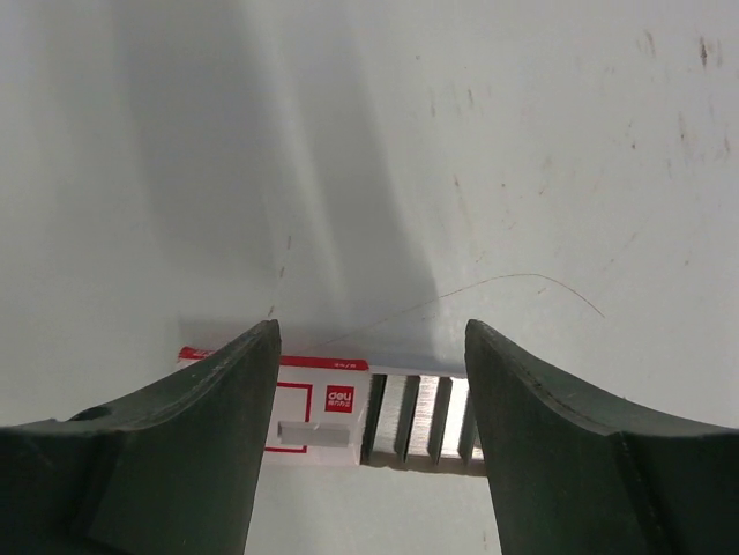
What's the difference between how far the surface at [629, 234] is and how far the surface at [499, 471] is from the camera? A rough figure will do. The gap is 72 mm.
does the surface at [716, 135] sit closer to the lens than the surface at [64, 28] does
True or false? False
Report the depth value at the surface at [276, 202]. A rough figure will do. Its depth is about 166 mm.
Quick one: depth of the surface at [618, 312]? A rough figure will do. About 186 mm from the camera.
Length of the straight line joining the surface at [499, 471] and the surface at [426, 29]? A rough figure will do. It comes to 148 mm.
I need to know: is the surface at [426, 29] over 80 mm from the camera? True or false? True
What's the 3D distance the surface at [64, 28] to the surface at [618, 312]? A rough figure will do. Estimated: 231 mm.
